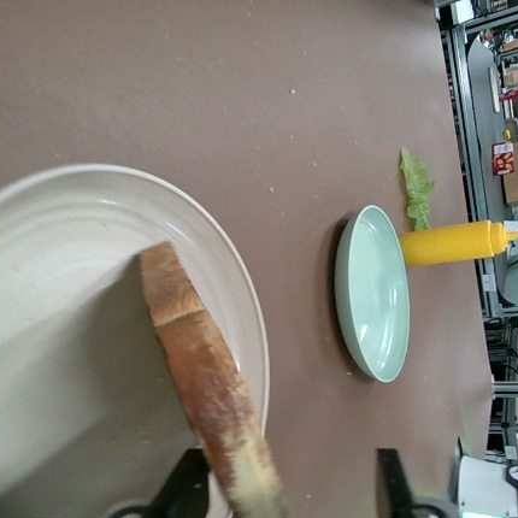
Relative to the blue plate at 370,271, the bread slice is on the left in the image.
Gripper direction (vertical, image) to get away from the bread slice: down.
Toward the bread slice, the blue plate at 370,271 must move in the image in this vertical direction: down.
